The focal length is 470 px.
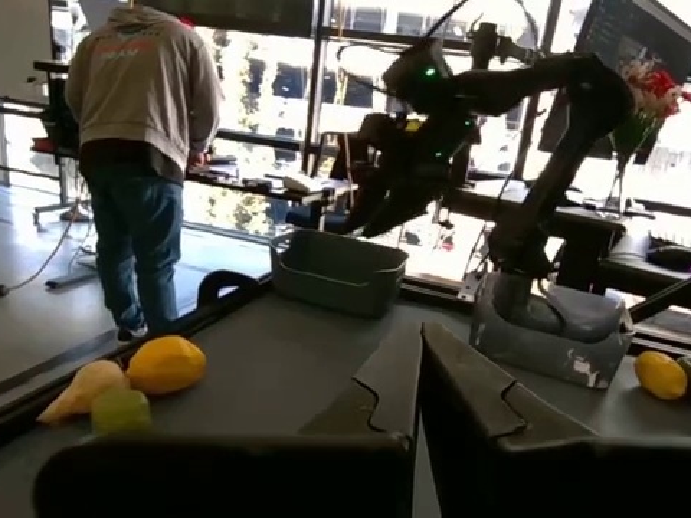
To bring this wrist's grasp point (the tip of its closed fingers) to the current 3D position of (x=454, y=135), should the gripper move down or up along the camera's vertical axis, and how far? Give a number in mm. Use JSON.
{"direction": "up", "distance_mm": 164}

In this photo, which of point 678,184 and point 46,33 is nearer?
point 678,184

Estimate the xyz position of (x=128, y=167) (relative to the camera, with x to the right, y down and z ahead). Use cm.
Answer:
(-76.4, -32.3, 170.2)

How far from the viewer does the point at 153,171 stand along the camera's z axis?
67.21 inches

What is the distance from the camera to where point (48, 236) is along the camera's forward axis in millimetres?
3408

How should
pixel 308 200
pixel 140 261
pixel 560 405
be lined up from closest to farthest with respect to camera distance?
pixel 560 405 → pixel 140 261 → pixel 308 200

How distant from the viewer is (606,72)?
2.108 ft

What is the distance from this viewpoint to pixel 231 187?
84.59 inches

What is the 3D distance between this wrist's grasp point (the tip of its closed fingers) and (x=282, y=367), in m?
0.424

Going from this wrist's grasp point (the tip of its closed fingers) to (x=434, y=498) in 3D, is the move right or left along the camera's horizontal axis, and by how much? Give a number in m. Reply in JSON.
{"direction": "right", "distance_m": 0.051}

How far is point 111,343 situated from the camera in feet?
7.108

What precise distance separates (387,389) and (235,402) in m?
0.406

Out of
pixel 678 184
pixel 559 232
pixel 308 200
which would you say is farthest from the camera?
pixel 678 184

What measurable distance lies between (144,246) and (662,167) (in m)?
3.100

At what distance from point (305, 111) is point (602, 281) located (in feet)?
9.608

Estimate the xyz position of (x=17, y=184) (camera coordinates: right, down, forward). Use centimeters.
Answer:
(-261.9, -59.4, 389.7)

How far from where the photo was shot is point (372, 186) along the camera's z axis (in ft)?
1.823

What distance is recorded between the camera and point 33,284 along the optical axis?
2.655m

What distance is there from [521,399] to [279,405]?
16.05 inches

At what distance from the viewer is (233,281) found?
67.6 cm

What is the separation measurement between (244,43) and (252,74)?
0.718 feet

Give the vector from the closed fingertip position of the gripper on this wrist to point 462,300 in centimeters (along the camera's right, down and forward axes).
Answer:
(17.1, 4.6, 63.0)

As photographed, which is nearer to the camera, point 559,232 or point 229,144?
point 559,232

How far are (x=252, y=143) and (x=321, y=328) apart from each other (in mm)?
3320

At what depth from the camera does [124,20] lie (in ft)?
5.450

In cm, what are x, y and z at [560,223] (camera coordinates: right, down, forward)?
(48.8, -8.0, 102.7)
